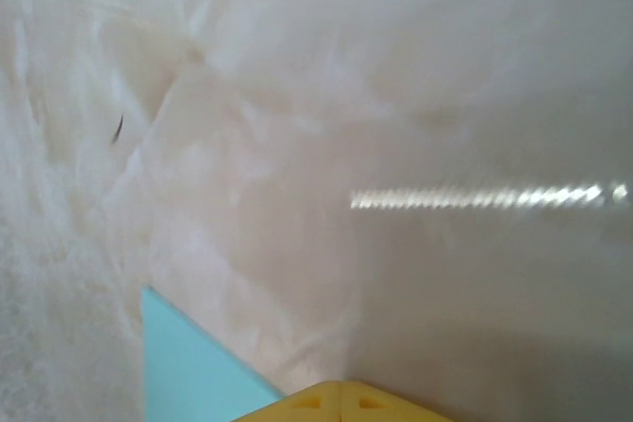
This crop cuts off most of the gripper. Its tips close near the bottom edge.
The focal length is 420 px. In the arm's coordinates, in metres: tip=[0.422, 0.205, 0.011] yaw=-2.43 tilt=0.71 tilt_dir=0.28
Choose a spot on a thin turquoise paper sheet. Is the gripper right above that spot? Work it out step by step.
Thin turquoise paper sheet: pixel (199, 388)
Going straight down, the gripper lands at: (345, 400)
Gap right in the image ~ -0.058 m
Gap up in the image ~ -0.017 m (measured in the arm's xy plane; from this camera angle, the point appears above the landing spot)
Image right, in the arm's axes = (cos(yaw), sin(yaw)) = (cos(-2.43), sin(-2.43)) = (-0.757, -0.653)
Image up, in the arm's axes = (-sin(yaw), cos(yaw)) = (0.653, -0.757)
Move = gap right * image right + gap up * image up = -0.058 * (-0.757, -0.653) + (-0.017) * (0.653, -0.757) = (0.033, 0.051) m
Goal = tip + move = (0.422, 0.205) + (0.033, 0.051) = (0.455, 0.256) m
Distance to move = sqrt(0.033**2 + 0.051**2) = 0.061 m
Lined up (within 0.02 m)? 0.061 >= 0.02, so no
